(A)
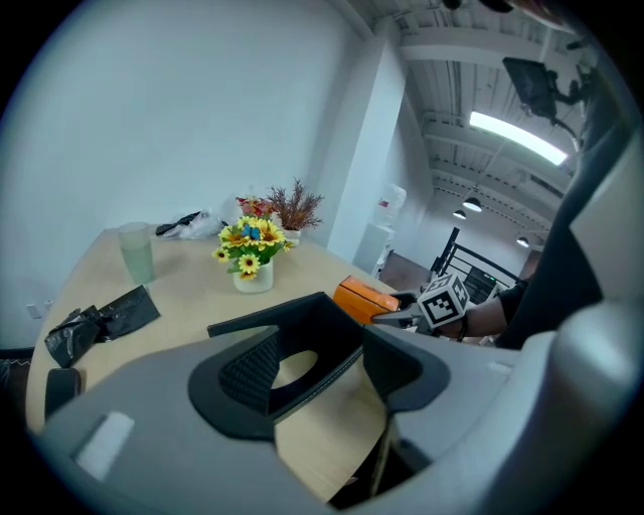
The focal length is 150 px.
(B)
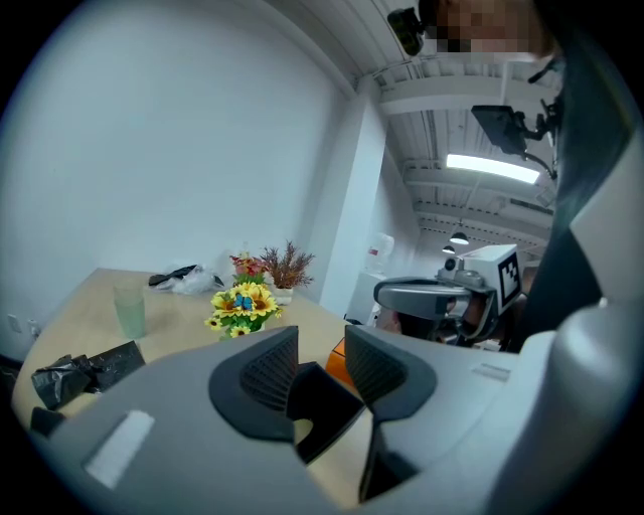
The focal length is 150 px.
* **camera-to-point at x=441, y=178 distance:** 243.1 cm
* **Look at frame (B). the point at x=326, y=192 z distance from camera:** 119.7 cm
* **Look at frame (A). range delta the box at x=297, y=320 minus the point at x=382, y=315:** -4.9 cm
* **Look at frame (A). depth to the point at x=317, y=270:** 56.6 cm
